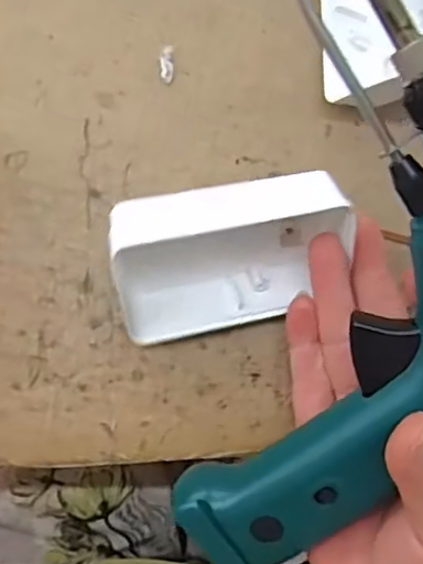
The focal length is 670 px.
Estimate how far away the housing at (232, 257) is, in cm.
26.6
